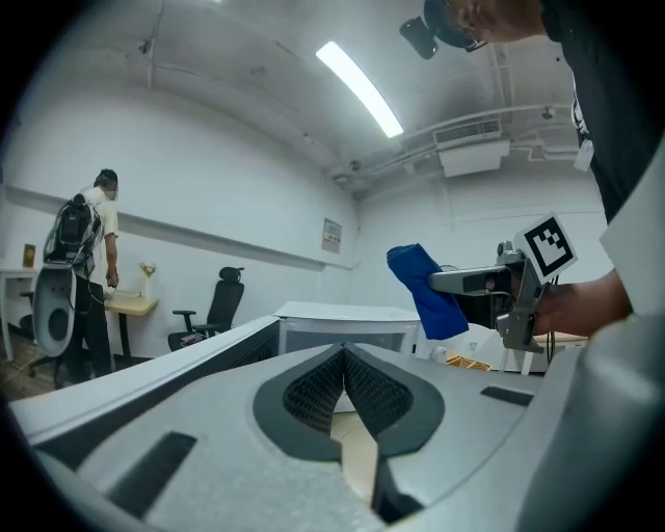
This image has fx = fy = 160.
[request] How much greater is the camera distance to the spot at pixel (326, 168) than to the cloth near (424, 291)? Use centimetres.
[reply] 231
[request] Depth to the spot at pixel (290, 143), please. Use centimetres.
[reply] 196
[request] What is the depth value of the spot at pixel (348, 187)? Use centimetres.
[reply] 298
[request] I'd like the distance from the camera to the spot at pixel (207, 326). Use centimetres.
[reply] 104
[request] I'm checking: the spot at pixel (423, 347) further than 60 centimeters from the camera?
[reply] Nope
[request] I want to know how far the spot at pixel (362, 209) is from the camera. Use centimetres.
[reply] 322
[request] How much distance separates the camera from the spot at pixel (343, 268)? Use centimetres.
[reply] 298
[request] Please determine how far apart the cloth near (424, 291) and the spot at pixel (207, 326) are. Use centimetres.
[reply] 153
